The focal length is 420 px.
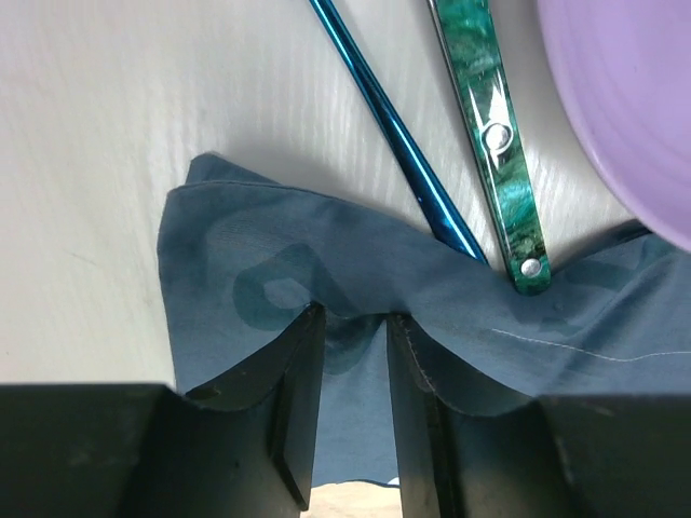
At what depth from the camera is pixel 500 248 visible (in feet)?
0.449

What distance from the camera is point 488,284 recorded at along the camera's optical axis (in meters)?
0.138

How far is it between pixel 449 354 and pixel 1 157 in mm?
137

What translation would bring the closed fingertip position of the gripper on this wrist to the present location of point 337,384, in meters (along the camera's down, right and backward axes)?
(0.027, -0.006, -0.008)

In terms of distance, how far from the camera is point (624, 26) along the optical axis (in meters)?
0.107

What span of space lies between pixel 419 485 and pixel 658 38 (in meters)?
0.123

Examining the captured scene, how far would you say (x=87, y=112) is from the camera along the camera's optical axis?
0.381 feet

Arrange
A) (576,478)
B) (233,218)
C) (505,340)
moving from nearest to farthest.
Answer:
(576,478) → (233,218) → (505,340)

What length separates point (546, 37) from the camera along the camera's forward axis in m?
0.106

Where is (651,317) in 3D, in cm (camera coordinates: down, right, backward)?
(2.0, 10.5, -14.5)

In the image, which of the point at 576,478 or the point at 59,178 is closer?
the point at 576,478

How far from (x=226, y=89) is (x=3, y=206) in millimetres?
80

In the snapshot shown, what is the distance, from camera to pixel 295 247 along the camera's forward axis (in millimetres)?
130

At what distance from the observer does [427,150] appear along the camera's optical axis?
122mm

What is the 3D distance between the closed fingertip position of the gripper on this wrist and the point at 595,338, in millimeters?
87

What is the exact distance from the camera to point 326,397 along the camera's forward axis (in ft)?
0.525

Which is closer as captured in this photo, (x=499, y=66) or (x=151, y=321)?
(x=499, y=66)

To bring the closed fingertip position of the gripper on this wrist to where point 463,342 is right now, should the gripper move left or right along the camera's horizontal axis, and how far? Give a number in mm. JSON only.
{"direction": "right", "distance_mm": 39}

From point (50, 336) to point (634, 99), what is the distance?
0.670 ft

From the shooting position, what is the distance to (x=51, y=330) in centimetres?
15.0

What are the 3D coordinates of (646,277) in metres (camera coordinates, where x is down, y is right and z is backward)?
(0.006, 0.099, -0.140)

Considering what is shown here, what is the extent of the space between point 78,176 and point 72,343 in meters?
0.066

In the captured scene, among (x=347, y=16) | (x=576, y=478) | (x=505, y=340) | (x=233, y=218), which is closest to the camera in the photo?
(x=576, y=478)

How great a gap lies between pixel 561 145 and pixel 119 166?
0.130m

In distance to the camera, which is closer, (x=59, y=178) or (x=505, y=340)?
(x=59, y=178)

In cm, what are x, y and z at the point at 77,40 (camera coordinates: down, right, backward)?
(-5.7, -7.1, -10.8)

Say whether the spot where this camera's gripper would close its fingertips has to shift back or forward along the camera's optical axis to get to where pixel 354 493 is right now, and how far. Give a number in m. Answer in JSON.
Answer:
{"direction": "forward", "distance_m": 0.044}
